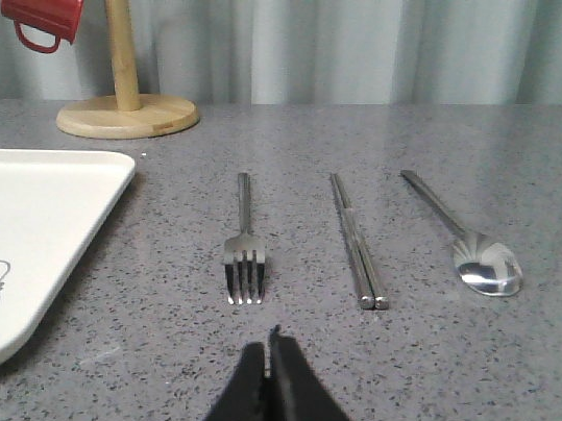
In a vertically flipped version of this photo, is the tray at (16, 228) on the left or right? Left.
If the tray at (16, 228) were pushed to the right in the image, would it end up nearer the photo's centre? Yes.
